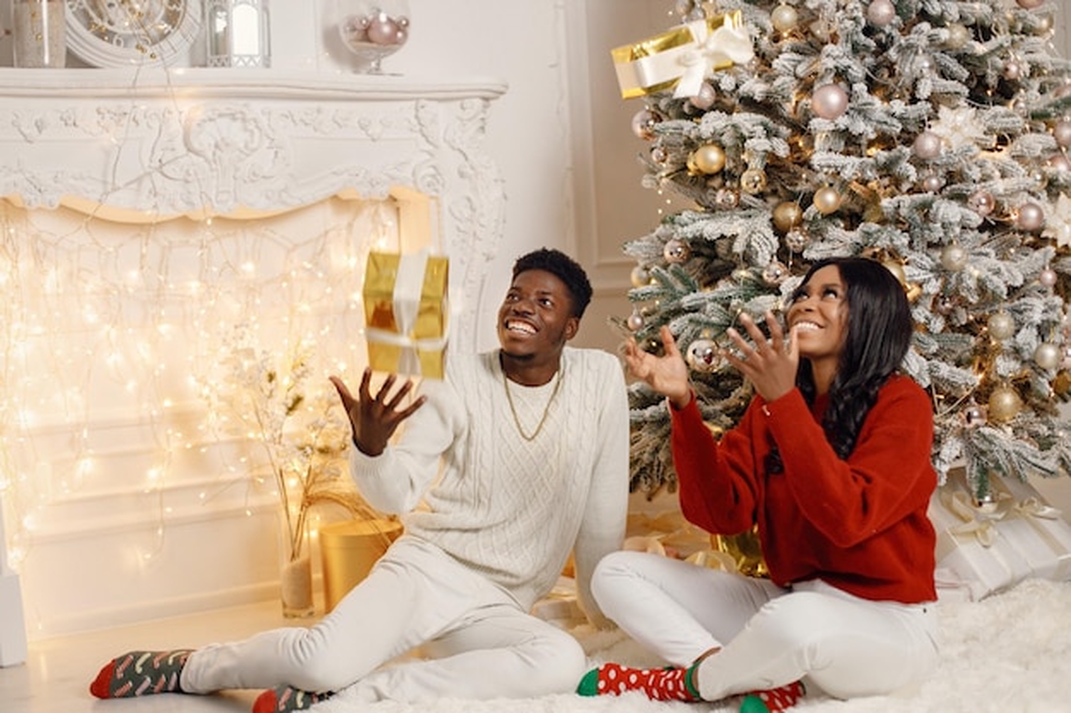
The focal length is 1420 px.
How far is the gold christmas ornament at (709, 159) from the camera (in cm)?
321.3
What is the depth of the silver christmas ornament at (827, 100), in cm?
304.9
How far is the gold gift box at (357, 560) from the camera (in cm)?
341.6
